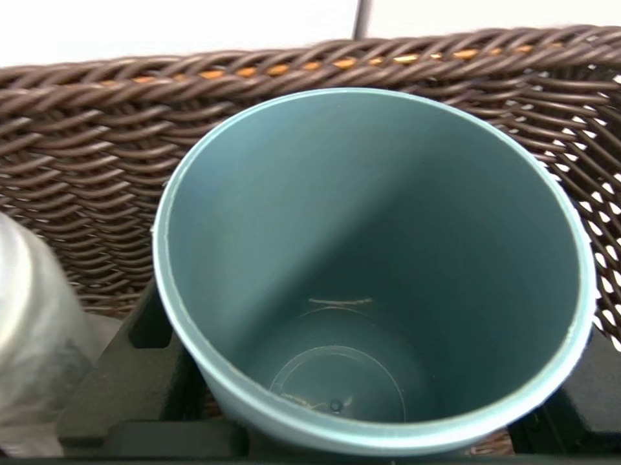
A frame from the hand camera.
[INFO] nearer item, the surface at x=601, y=132 vs the surface at x=182, y=36: the surface at x=182, y=36
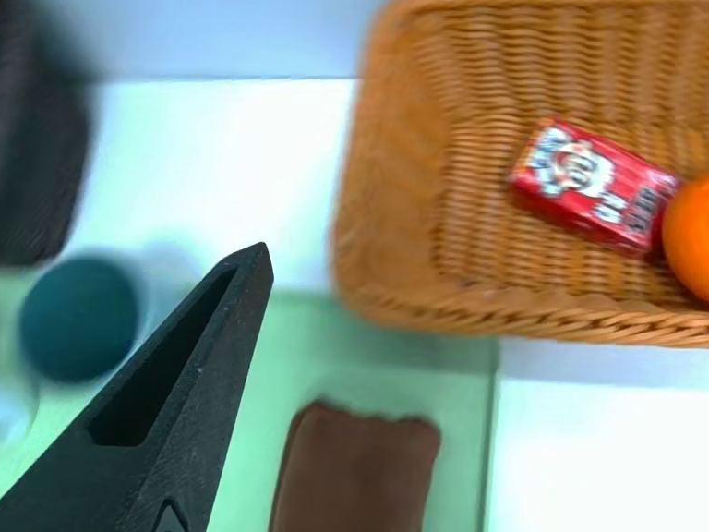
[INFO] nearer item, the surface at x=285, y=371 vs the surface at x=178, y=229: the surface at x=285, y=371
